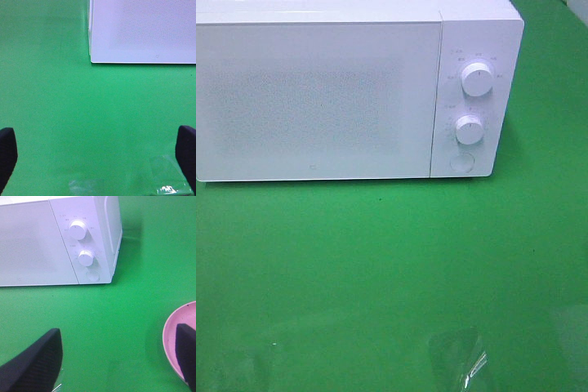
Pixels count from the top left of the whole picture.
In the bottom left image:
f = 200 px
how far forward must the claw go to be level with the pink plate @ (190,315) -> 27.7 cm.
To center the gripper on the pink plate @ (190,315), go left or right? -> Right.
